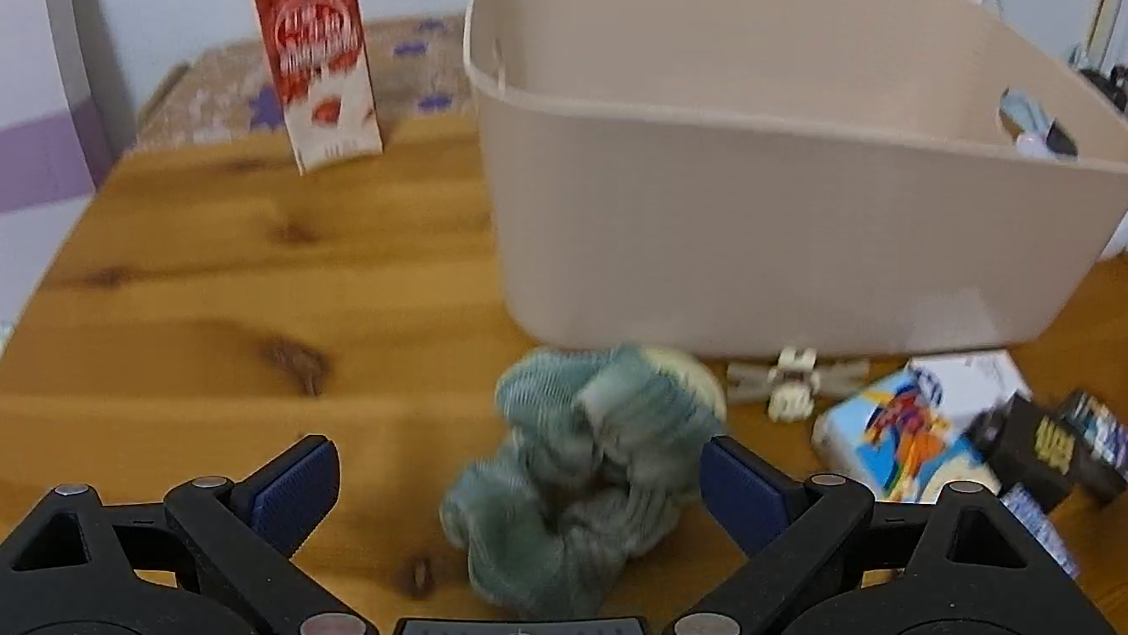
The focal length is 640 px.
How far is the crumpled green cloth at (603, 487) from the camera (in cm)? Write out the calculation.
True span: about 6.0 cm
Edge pixels: (503, 440), (678, 522)
Span in the image = sqrt((678 - 503)^2 + (522 - 440)^2) = 193 px
Distance from the camera = focal length * true span / span in the image = 640 * 6.0 / 193 = 19.9 cm
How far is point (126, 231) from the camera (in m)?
0.334
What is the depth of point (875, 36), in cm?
31.8
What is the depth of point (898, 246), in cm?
18.4
